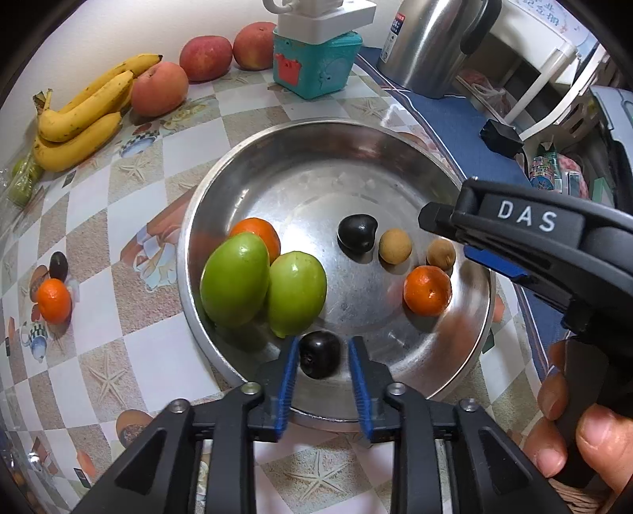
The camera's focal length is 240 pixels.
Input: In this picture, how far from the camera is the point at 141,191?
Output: 16.6cm.
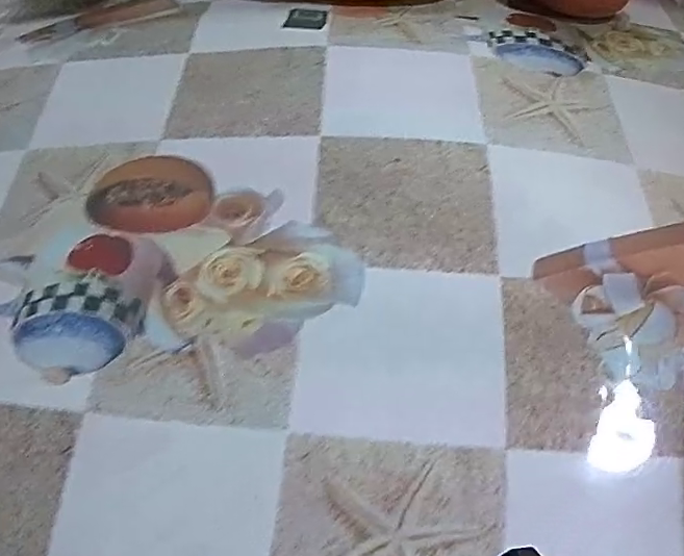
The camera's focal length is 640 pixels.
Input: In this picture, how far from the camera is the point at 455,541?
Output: 16.8cm.
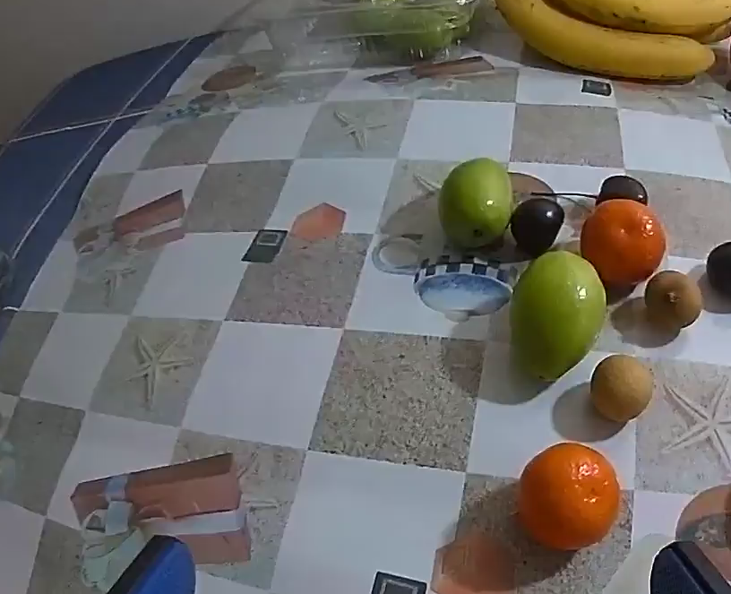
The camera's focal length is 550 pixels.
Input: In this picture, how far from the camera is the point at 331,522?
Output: 20.1cm.
